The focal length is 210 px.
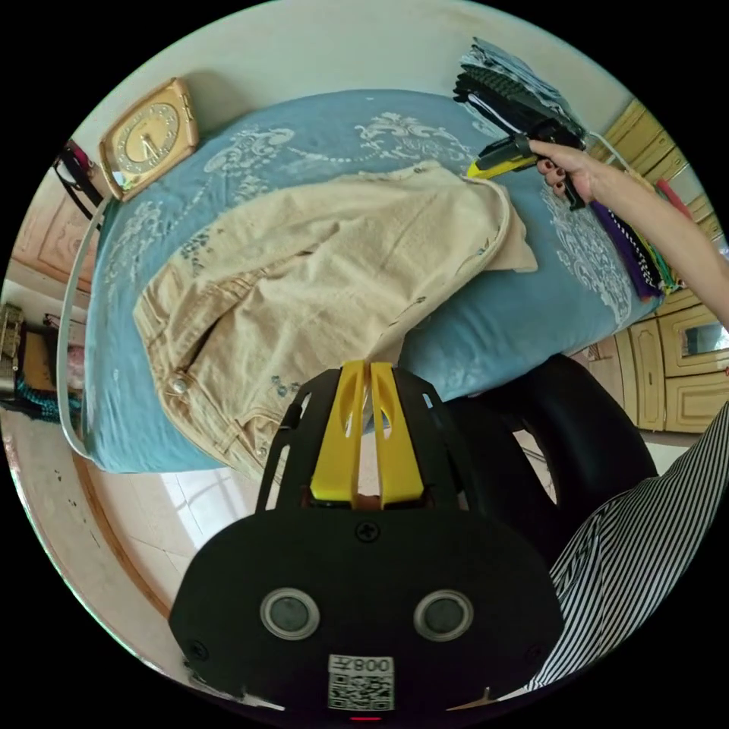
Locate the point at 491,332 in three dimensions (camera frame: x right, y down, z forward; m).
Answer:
(0.212, -0.064, 0.324)

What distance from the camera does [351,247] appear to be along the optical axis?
0.984 feet

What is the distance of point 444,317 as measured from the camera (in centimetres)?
32.2

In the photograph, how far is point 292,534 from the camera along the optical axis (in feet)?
0.149

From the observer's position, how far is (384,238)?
298 mm

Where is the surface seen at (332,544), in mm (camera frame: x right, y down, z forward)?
(-9, 45, 44)

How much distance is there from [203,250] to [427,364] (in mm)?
486

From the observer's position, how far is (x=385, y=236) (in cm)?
29.8

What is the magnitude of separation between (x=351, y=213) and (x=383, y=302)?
173mm

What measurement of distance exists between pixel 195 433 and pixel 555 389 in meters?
0.708

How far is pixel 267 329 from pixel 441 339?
27.2cm

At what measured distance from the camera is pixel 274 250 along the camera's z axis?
1.035ft

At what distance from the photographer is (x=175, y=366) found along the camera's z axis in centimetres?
28.5

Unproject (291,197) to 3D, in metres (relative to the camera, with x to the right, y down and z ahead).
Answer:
(-0.148, -0.338, 0.322)

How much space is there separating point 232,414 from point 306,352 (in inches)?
6.60

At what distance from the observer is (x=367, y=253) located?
11.88 inches

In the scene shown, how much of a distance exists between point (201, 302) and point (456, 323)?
0.435 m

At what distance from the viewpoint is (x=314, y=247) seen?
315 millimetres
